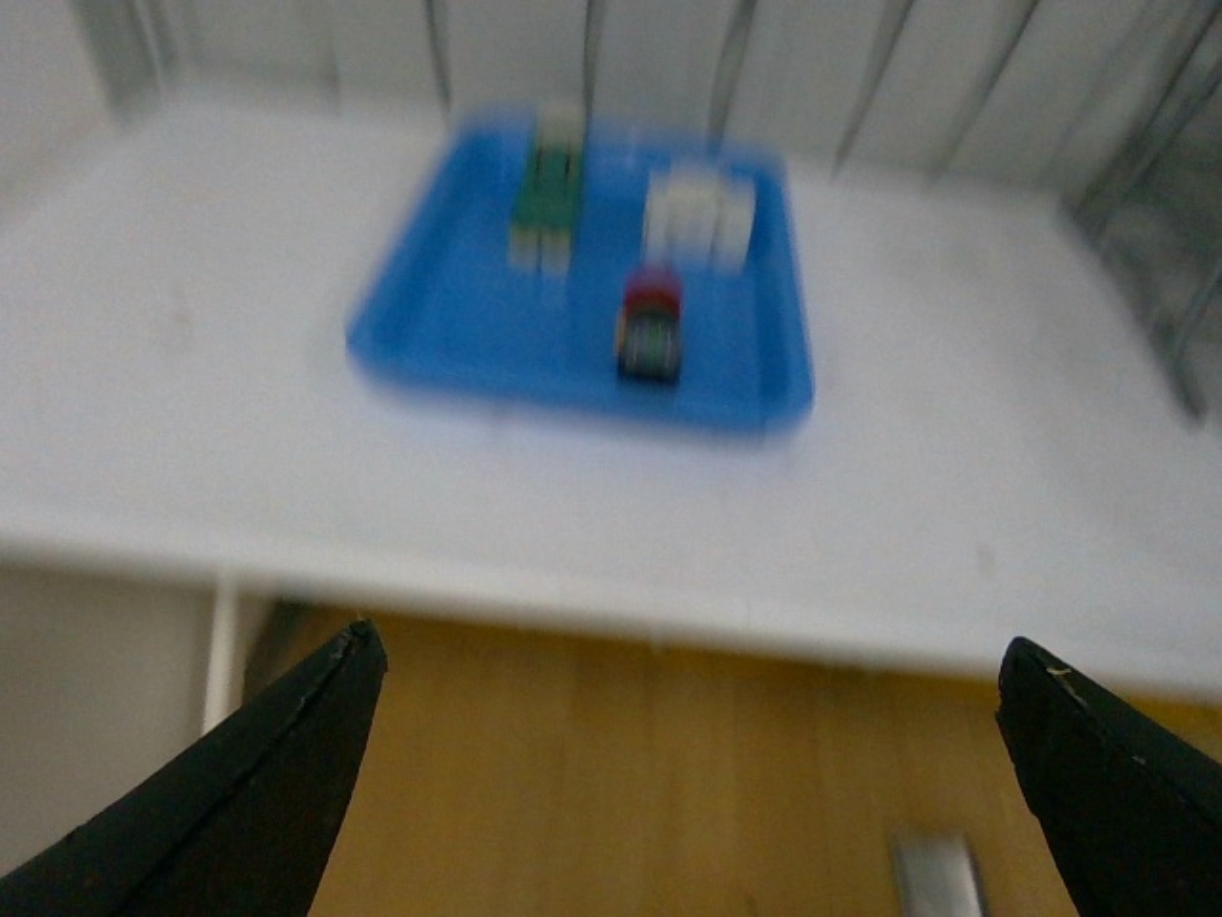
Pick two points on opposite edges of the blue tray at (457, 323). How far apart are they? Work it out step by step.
Physical span ~ 26.0 cm
Edge pixels: (404, 233), (800, 295)
Span in the image = sqrt((800 - 404)**2 + (295 - 233)**2) = 401 px
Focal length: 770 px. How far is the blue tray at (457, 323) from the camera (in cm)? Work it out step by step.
Distance from the camera = focal length * physical span / span in the image = 770 * 26.0 / 401 = 49.9 cm
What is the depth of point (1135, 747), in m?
0.076
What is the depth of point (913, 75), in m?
0.600
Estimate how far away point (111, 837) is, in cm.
6.4
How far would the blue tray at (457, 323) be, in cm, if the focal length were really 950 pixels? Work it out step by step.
Distance from the camera = focal length * physical span / span in the image = 950 * 26.0 / 401 = 61.6 cm
